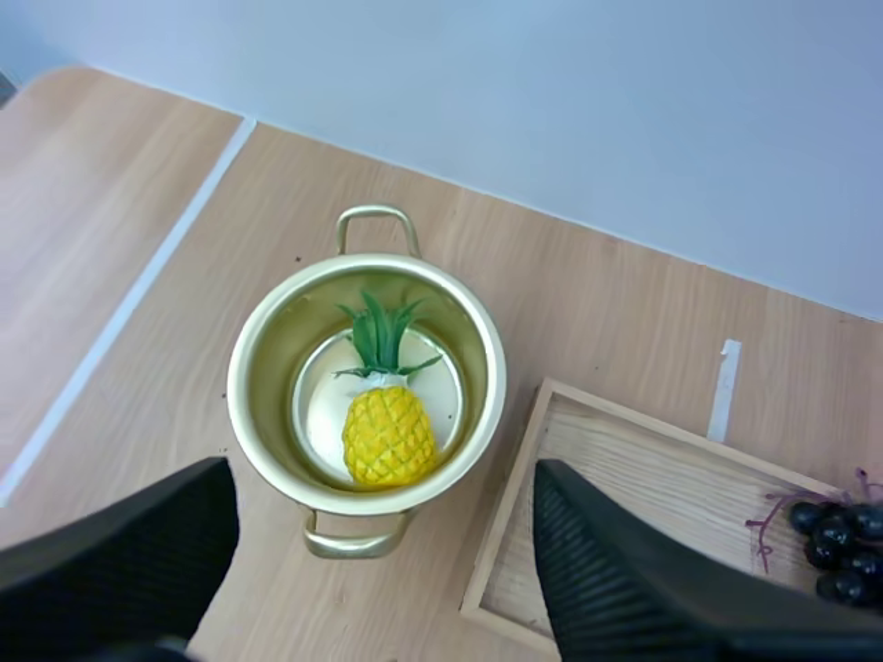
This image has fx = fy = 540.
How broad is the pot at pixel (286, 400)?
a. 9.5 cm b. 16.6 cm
b

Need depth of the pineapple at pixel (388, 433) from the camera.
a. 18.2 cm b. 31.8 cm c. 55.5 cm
b

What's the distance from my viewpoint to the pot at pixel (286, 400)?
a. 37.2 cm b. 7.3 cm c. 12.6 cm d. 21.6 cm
a

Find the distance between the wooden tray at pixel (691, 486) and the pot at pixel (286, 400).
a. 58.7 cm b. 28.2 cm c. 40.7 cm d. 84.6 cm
b

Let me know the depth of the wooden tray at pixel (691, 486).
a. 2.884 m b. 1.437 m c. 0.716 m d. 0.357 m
d

